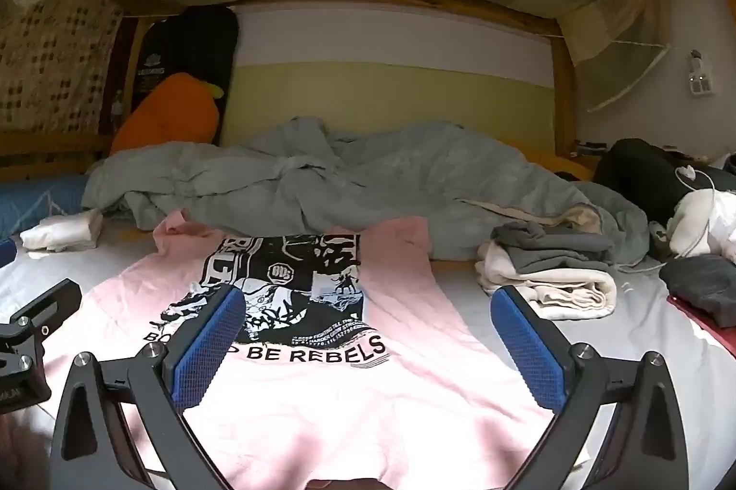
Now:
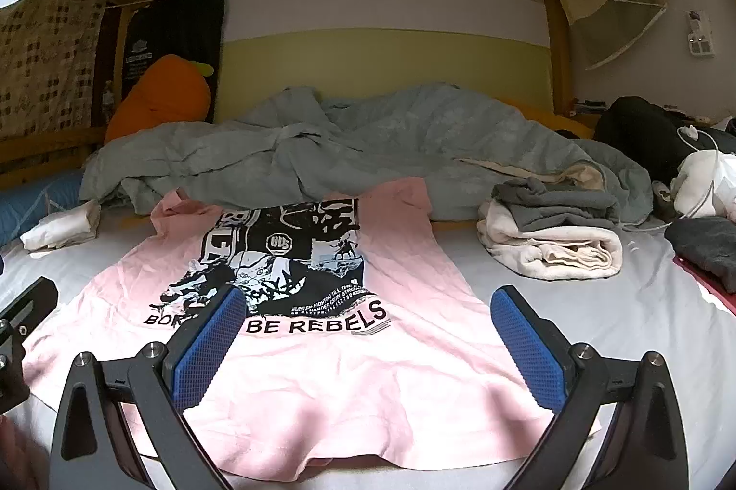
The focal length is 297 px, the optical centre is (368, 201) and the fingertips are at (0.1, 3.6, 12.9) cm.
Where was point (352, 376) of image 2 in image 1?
[351, 405]
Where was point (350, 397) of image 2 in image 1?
[350, 425]
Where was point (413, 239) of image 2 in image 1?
[412, 277]
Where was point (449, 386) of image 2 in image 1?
[446, 418]
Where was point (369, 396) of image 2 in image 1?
[368, 425]
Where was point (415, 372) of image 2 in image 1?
[413, 404]
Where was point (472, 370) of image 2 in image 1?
[467, 405]
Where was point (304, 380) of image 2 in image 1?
[303, 407]
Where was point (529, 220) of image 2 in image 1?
[526, 262]
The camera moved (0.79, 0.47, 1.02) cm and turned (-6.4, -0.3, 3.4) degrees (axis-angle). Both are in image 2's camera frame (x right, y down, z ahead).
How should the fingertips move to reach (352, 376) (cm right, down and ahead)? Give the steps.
Match in image 1: (351, 405)
Lens distortion: too large to triangulate
Estimated depth ≈ 16.6 cm
Right of the camera ≈ -1.0 cm
Down from the camera ≈ 11.2 cm
Offset = (right, down, depth) − fingertips = (-1.0, 11.2, 16.6) − (0.1, 3.6, 12.9) = (-1.1, 7.6, 3.7) cm
Would closing now pinch that exact spot? no
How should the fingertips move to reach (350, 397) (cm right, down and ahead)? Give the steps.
Match in image 1: (350, 425)
Lens distortion: too large to triangulate
Estimated depth ≈ 14.9 cm
Right of the camera ≈ -1.0 cm
Down from the camera ≈ 11.7 cm
Offset = (right, down, depth) − fingertips = (-1.0, 11.7, 14.9) − (0.1, 3.6, 12.9) = (-1.1, 8.1, 2.0) cm
Would closing now pinch that exact spot? no
